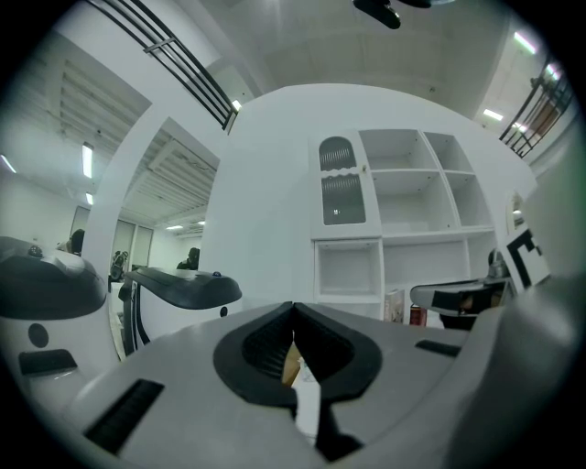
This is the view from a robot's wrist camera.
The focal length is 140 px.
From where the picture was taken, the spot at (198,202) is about 3.1 metres away.
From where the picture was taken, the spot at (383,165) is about 0.8 metres away.
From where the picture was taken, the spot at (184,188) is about 2.4 metres away.
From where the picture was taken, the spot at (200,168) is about 1.9 metres away.
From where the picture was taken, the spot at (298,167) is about 1.0 metres away.
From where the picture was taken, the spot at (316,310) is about 0.1 metres away.
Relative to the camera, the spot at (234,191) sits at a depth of 1.3 metres.
